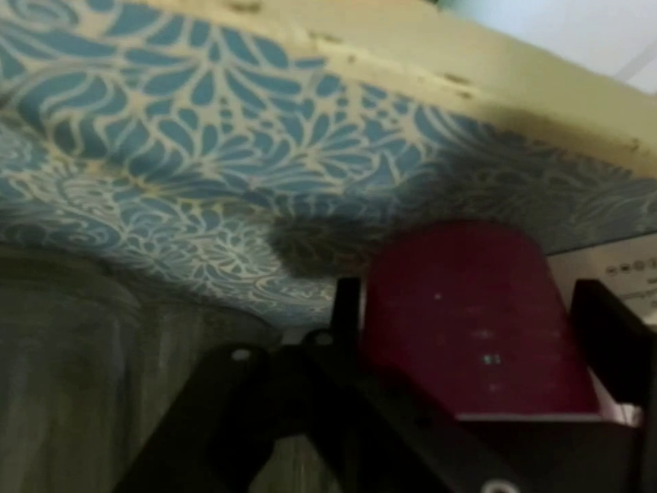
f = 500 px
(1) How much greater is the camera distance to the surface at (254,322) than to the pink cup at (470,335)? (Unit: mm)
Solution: Roughly 99 mm.
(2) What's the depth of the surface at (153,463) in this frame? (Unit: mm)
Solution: Roughly 84 mm.
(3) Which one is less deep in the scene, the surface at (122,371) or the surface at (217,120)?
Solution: The surface at (217,120).
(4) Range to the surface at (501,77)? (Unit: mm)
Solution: Roughly 99 mm.
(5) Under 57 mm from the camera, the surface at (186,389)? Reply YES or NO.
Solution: NO.
